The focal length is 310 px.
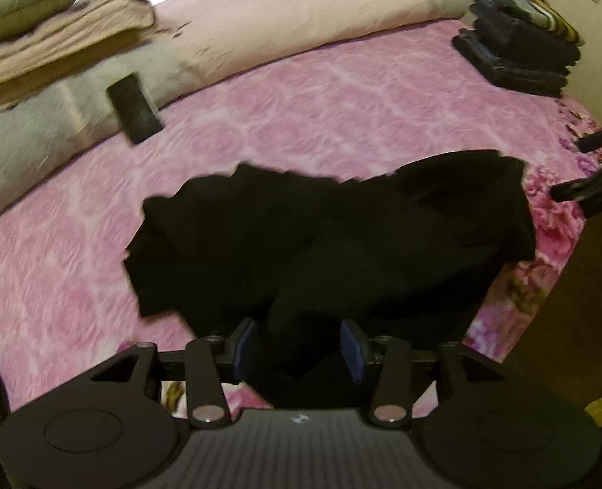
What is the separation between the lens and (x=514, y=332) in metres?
0.320

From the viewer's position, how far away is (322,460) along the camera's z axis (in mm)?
47

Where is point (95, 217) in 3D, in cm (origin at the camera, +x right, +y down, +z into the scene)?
(-34.2, -4.8, 43.4)

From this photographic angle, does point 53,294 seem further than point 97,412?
Yes

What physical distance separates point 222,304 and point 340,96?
1.533 ft

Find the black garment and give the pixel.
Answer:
(330, 233)

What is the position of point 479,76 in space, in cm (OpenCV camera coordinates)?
(48.2, -46.4, 64.9)

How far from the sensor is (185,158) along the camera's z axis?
0.491m

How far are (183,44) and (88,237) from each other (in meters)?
0.450

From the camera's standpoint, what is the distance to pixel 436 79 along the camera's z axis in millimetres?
626

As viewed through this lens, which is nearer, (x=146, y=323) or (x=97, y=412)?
(x=97, y=412)

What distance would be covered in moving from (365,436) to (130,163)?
1.896 feet

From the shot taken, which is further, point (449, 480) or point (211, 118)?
point (211, 118)

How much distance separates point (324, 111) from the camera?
21.46 inches

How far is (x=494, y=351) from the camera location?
1.019 feet

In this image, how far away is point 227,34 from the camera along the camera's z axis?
0.557 meters

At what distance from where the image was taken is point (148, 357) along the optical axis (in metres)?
0.083

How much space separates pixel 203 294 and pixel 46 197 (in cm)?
45.4
